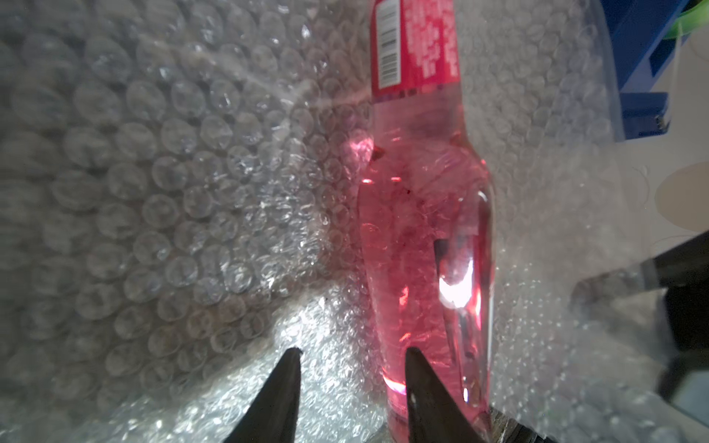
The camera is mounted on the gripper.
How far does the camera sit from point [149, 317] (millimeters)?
80 millimeters

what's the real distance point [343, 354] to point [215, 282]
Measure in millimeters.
75 millimeters

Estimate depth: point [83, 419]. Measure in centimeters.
7.5 centimeters

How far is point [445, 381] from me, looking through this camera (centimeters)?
9.2 centimeters

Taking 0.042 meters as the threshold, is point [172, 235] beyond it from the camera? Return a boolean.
True

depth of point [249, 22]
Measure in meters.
0.082 meters

